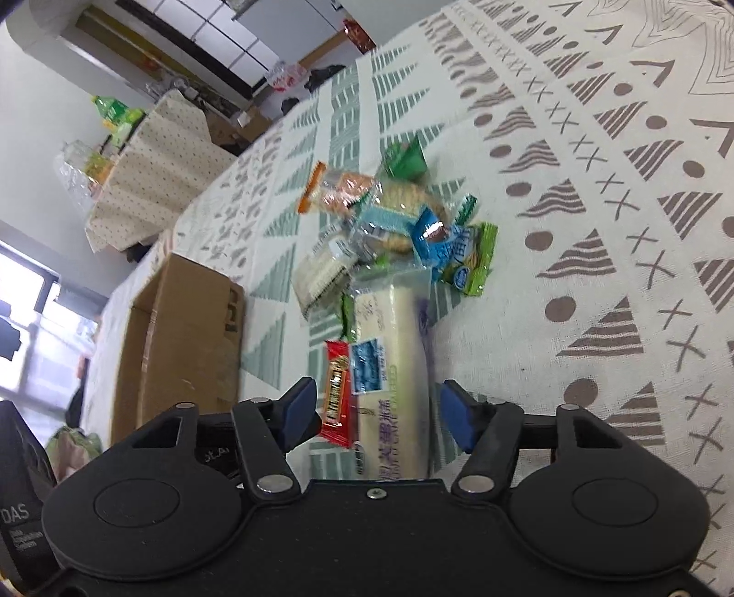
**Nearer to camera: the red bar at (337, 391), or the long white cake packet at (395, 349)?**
long white cake packet

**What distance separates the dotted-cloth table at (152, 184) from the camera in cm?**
78.4

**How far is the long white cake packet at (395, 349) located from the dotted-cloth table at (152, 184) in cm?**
97.3

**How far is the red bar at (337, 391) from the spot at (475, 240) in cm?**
12.4

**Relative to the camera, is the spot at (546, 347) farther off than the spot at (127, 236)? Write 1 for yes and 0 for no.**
0

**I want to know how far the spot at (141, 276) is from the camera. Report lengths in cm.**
82.3

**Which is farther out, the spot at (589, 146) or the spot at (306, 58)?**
spot at (306, 58)

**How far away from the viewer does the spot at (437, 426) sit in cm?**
17.5

